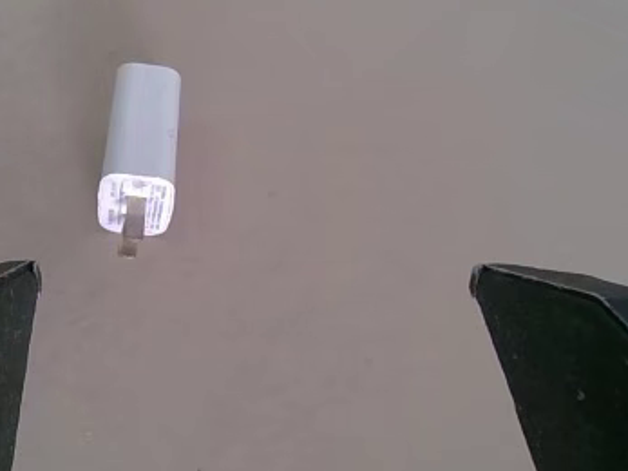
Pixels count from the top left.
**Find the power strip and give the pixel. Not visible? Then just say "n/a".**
n/a

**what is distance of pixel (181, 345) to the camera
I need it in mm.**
approx. 249 mm

